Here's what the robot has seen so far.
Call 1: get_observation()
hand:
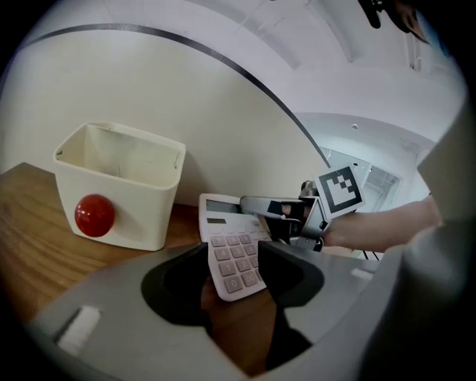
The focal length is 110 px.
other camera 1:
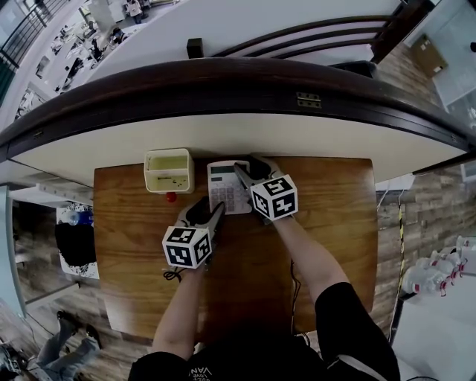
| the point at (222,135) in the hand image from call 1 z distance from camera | 17.6 centimeters |
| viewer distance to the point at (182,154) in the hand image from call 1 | 12.3 centimeters |
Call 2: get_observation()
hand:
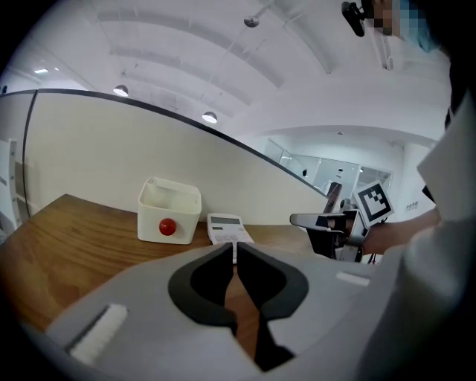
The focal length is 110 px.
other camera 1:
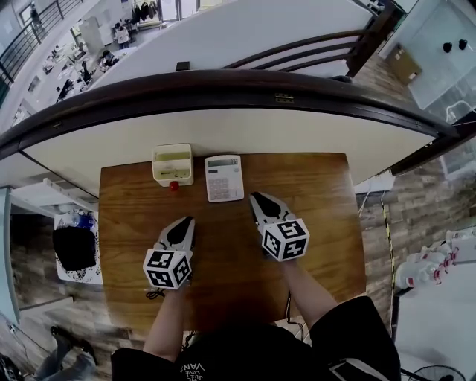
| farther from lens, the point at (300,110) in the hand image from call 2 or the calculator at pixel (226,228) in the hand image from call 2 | The point at (300,110) in the hand image from call 2 |
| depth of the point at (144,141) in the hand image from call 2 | 20.2 centimeters |
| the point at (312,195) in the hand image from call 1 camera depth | 14.4 centimeters |
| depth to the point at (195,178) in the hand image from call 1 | 19.0 centimeters |
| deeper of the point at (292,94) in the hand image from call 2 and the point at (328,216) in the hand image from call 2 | The point at (292,94) in the hand image from call 2 |
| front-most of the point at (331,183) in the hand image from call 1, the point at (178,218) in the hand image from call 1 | The point at (331,183) in the hand image from call 1 |
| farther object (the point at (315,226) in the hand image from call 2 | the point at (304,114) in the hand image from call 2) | The point at (304,114) in the hand image from call 2 |
